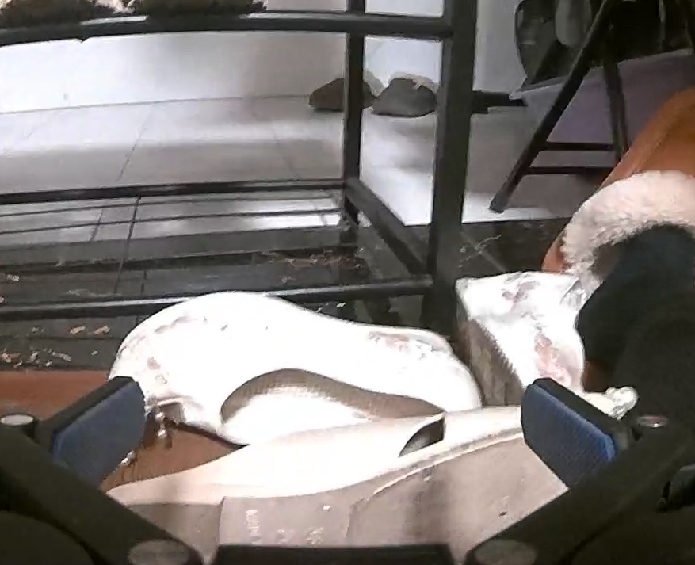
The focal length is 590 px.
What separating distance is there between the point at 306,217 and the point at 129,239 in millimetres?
234

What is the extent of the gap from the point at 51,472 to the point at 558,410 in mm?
90

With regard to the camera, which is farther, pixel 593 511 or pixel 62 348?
pixel 62 348

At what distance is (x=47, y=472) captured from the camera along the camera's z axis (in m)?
0.069

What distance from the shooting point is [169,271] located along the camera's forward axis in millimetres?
632

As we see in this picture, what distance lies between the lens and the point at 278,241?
666 millimetres

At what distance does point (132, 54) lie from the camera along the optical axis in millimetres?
1660

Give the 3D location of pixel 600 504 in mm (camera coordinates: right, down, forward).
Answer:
(31, 28, 65)

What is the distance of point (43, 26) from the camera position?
1.165 ft

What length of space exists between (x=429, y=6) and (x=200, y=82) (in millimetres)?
730

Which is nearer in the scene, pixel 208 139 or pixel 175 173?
pixel 175 173

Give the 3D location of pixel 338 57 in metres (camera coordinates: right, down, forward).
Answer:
(-0.024, -0.670, 1.676)

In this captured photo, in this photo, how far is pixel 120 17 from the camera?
1.175ft

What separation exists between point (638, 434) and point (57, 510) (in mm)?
85

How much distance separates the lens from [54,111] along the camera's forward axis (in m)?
1.626

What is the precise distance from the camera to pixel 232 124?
128.8 centimetres

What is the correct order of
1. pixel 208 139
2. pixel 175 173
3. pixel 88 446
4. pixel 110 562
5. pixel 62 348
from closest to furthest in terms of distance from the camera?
pixel 110 562 < pixel 88 446 < pixel 62 348 < pixel 175 173 < pixel 208 139
